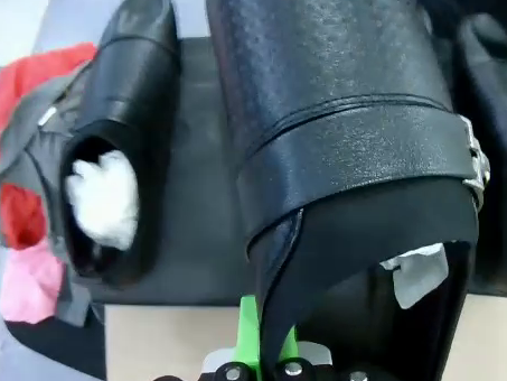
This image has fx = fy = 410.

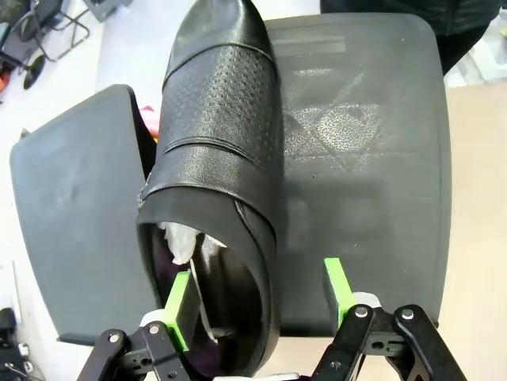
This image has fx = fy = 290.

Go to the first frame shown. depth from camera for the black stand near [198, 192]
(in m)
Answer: roughly 0.369 metres
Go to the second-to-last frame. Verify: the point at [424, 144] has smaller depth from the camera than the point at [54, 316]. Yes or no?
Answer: yes
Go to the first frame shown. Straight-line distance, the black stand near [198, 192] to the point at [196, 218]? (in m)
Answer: roughly 0.025 metres
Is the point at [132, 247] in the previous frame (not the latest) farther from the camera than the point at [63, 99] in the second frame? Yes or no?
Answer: no
